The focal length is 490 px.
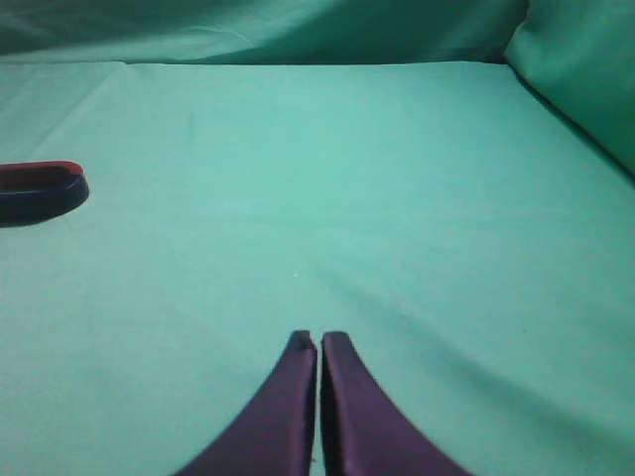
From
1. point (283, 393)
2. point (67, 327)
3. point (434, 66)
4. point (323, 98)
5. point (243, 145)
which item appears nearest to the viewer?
point (283, 393)

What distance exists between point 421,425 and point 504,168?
0.274m

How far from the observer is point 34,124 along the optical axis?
0.490m

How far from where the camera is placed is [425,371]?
27.2cm

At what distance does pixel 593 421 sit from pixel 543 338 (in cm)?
5.3

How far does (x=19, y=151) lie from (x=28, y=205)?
0.112m

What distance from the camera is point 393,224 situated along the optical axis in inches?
14.70

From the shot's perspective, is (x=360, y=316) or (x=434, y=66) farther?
(x=434, y=66)

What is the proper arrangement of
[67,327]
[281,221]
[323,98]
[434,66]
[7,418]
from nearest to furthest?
[7,418], [67,327], [281,221], [323,98], [434,66]

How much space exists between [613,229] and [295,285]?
0.249m

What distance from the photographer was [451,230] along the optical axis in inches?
14.54

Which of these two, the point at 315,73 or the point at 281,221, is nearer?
the point at 281,221

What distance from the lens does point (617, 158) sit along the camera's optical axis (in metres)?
0.456

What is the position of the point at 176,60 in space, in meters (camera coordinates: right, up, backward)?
(-0.193, 0.214, -0.659)

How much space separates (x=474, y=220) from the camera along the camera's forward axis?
380 mm

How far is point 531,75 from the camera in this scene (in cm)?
60.5

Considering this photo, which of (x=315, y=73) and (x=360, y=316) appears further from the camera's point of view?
(x=315, y=73)

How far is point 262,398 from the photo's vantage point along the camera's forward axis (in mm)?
83

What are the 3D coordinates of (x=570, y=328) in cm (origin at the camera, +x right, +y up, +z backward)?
(15.2, -6.6, -29.7)

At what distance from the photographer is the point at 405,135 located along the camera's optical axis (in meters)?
0.490

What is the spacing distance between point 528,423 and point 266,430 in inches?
8.72

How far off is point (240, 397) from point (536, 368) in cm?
16.4

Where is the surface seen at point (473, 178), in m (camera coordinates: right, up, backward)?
(0.136, 0.037, -0.430)
